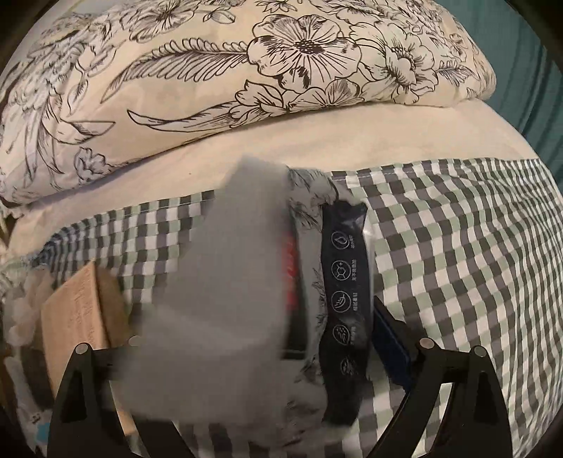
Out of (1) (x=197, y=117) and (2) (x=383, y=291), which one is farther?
(1) (x=197, y=117)

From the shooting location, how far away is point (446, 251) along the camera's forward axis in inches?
4.22

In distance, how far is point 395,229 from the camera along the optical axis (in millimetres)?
120

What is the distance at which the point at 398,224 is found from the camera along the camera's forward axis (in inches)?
4.74

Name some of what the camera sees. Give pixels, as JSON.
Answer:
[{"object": "tan wooden block", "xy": [78, 317]}]

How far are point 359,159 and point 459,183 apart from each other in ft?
0.278

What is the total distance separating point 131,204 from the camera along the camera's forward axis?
0.512 ft

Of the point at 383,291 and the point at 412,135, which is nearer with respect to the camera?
the point at 383,291

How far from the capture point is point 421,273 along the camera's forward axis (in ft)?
0.348

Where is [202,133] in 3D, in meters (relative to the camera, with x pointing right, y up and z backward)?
(-0.074, 0.095, -0.176)

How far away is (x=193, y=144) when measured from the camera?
7.31 inches

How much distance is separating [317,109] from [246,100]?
0.079 m

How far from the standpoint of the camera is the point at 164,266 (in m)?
0.127

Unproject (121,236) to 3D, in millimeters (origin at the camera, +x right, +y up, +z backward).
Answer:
(-127, 0, -138)

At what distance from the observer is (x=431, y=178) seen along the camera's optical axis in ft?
0.420

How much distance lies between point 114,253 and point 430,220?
0.229 m

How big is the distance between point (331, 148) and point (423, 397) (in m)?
0.174

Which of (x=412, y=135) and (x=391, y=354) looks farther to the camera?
(x=412, y=135)
